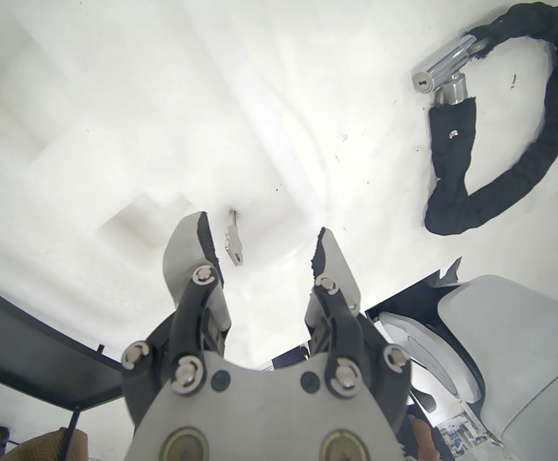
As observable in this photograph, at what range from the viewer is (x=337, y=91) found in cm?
14.3

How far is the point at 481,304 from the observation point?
34.1 cm

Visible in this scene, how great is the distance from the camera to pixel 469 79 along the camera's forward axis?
0.510 feet

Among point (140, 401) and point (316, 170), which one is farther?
point (316, 170)

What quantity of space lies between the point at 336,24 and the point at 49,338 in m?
0.767

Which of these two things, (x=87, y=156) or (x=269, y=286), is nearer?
(x=87, y=156)

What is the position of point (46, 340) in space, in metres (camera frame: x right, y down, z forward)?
(-0.534, 0.257, 0.458)

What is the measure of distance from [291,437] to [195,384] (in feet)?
0.090

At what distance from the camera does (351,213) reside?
20.1 cm

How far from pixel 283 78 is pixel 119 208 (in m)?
0.129

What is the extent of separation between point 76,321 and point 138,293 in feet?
0.164

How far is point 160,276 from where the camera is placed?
0.144 m

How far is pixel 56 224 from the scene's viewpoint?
11.0cm

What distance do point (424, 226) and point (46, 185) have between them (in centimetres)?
32.4

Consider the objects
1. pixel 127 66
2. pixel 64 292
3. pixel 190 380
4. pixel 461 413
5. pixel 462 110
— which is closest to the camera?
pixel 190 380

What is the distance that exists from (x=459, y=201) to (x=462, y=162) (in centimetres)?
3.8

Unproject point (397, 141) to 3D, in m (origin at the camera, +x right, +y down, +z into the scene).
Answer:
(0.111, -0.078, 0.172)

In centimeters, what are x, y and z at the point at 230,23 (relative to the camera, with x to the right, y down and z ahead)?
(-2.0, -11.9, 11.1)

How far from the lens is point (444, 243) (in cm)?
25.8

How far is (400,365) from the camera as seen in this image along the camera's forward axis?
67 millimetres

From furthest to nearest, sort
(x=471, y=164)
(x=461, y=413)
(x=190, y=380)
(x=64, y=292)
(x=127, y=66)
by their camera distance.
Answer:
(x=461, y=413) > (x=471, y=164) > (x=64, y=292) > (x=127, y=66) > (x=190, y=380)

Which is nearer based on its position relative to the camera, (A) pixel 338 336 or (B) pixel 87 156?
(A) pixel 338 336

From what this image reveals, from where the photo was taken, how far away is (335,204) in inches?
7.52
